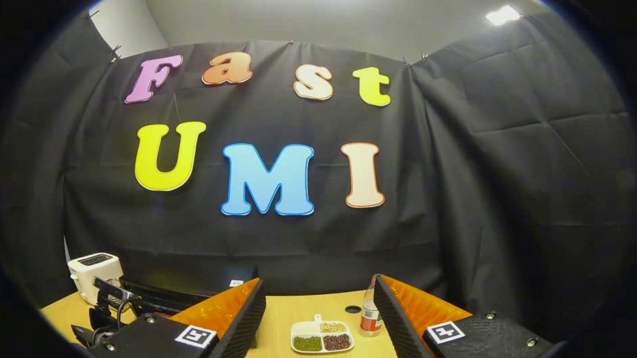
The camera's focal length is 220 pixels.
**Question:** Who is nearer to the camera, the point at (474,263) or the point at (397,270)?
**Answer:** The point at (474,263).

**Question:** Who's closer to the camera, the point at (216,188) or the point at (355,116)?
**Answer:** The point at (216,188).

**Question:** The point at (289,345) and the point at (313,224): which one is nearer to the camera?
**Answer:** The point at (289,345).

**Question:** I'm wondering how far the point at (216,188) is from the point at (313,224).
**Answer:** 37.2 centimetres.

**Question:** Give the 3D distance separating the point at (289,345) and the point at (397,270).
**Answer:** 55.9 centimetres.

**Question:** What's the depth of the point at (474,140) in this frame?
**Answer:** 67.4 centimetres.

